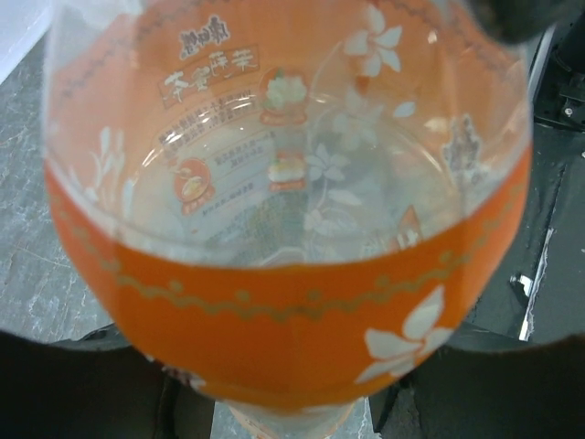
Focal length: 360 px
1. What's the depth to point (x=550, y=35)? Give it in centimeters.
44.9 cm
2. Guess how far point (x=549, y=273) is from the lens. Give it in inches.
14.0 in
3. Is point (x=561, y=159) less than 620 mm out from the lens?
yes
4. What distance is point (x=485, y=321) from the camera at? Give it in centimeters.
34.8 cm
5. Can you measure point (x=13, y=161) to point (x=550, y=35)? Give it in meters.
0.733 m
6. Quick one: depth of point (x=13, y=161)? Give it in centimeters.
49.2 cm
